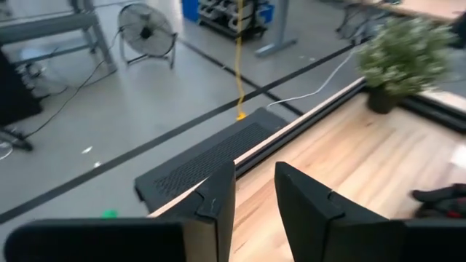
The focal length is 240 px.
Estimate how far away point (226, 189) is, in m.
0.078
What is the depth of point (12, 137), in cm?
162.4
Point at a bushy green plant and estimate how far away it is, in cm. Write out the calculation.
Position in the image: (403, 55)
Edge pixels: (396, 95), (411, 20)
Apparent span = sqrt((411 - 396)**2 + (95 - 20)**2) = 76 px
Physical span ~ 15.8 cm
Distance = focal length * physical span / apparent span = 240 * 15.8 / 76 = 49.9 cm
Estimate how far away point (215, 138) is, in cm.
75.4
